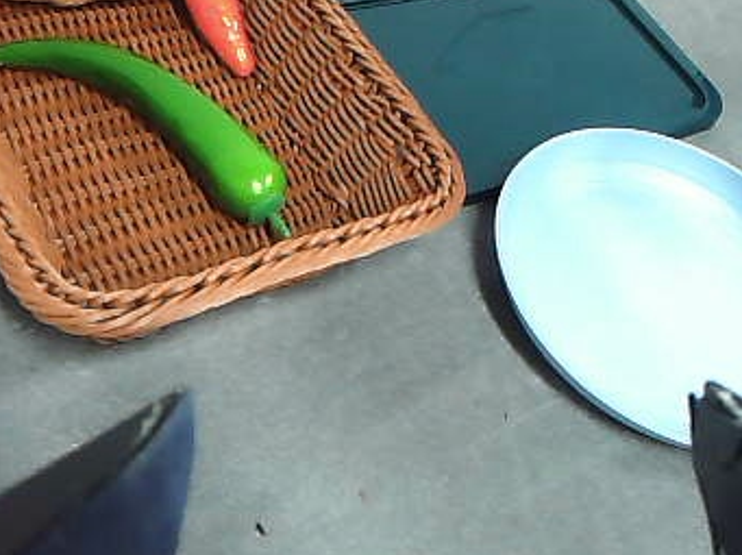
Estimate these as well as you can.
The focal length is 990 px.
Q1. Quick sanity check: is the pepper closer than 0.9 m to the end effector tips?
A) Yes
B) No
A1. A

